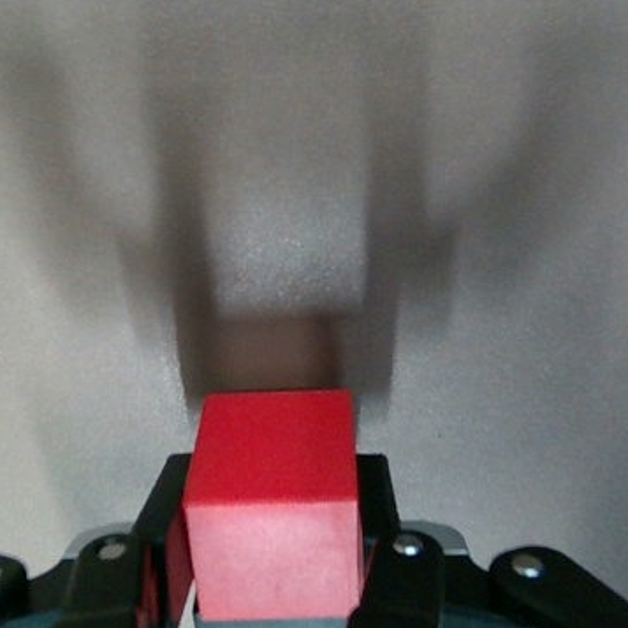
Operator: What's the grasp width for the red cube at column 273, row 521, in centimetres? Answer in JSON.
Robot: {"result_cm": 3.3}
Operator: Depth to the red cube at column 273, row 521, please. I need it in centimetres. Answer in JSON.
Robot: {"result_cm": 13.2}
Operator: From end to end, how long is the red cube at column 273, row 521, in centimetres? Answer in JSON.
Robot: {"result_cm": 4.7}
